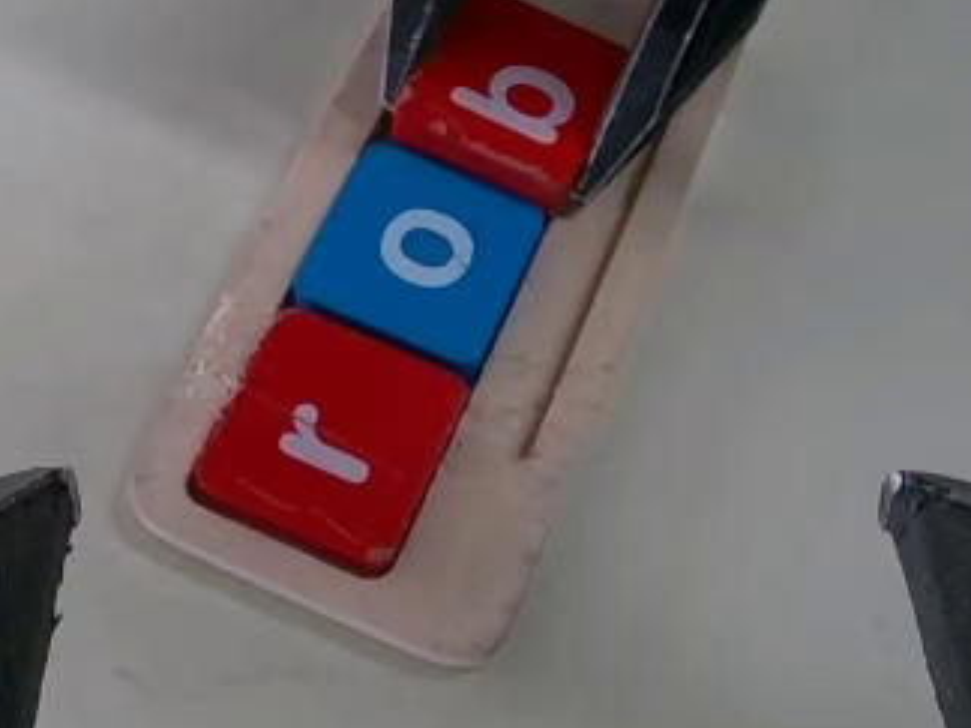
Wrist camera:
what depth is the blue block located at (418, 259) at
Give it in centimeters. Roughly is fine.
~18 centimeters
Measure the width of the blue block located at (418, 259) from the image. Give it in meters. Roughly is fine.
~0.03 meters
